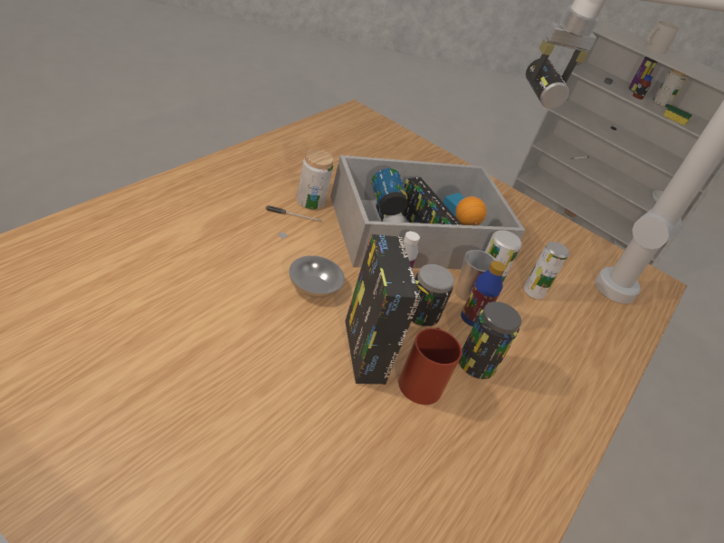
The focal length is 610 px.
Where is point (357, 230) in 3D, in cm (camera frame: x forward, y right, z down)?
(130.7, -1.1, -8.8)

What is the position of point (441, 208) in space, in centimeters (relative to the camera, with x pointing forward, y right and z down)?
(141.3, 18.3, -14.5)

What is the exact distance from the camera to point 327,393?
3.483 feet

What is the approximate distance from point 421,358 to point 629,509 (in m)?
1.191

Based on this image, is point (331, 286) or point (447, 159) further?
point (447, 159)

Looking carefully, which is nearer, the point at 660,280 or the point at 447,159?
the point at 660,280

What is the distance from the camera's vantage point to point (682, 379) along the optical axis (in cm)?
231.3

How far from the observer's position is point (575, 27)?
51.10 inches

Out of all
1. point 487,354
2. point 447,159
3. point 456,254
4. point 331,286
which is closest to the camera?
point 487,354

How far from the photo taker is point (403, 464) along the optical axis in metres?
0.989

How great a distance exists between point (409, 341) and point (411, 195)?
42.4 centimetres

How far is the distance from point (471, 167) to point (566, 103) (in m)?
1.401

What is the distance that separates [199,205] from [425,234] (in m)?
0.508

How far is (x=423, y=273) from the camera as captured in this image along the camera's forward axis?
46.90 inches

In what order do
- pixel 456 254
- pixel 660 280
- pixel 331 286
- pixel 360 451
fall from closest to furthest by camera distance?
1. pixel 360 451
2. pixel 331 286
3. pixel 456 254
4. pixel 660 280

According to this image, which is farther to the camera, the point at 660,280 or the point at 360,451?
the point at 660,280

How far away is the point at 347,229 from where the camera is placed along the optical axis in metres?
1.376

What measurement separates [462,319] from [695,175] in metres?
0.556

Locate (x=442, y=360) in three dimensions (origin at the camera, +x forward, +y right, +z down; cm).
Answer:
(111.4, 14.7, 16.2)

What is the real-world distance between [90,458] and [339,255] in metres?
0.657

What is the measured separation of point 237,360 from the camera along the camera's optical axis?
1.070m

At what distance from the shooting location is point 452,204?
59.92 inches

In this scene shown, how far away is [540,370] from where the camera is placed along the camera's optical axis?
1.224 meters
